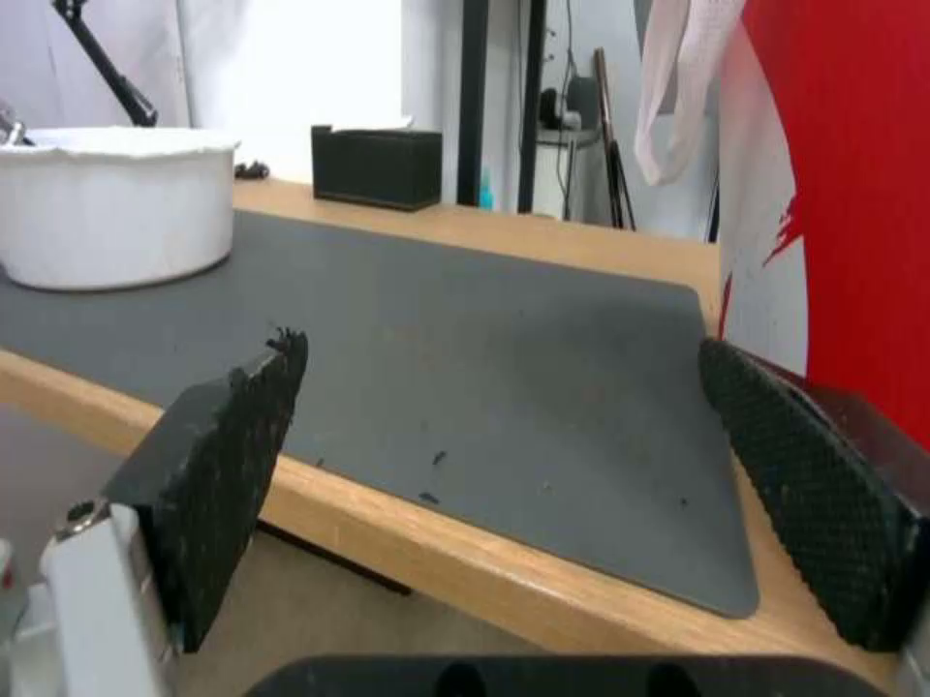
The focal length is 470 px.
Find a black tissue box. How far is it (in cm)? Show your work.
Location: (376, 167)
Edges: (313, 165), (441, 172)
Size in the image = sqrt((441 - 313)^2 + (172 - 165)^2) = 128 px
True size: about 22.9 cm
Depth = focal length * true size / size in the image = 470 * 22.9 / 128 = 84.1 cm
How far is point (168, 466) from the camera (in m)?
0.08
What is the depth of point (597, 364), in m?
0.37
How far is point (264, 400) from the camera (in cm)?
11.0
